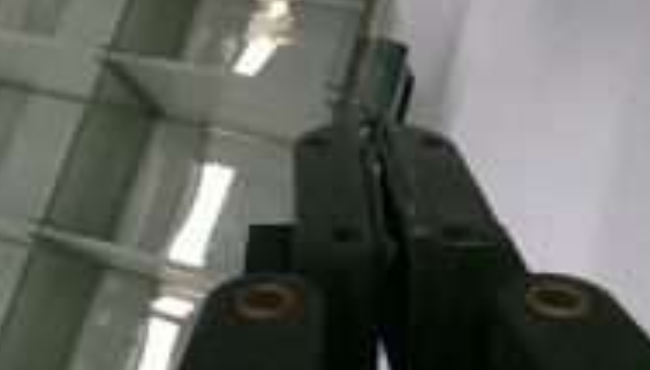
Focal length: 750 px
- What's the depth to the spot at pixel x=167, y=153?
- About 22.7 centimetres
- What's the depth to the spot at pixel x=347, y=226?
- About 8.3 centimetres
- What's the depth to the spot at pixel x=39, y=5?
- About 25.3 centimetres
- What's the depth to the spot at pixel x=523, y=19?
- About 22.2 centimetres
